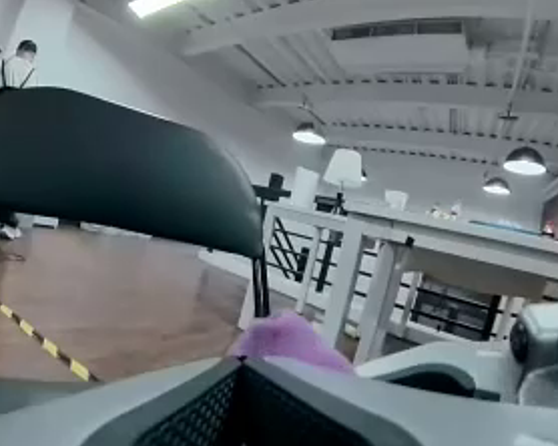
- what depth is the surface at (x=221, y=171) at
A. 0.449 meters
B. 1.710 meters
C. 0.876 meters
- A.
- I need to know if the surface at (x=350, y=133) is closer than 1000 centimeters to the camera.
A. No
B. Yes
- B.
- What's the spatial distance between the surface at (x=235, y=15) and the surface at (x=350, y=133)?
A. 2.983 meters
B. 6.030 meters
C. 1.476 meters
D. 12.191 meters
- A.
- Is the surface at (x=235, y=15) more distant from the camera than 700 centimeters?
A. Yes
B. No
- B.
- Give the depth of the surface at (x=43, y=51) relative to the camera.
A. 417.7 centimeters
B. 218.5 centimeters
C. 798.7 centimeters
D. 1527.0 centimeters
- B.
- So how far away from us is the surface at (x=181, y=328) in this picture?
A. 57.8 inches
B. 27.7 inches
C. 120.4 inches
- A.
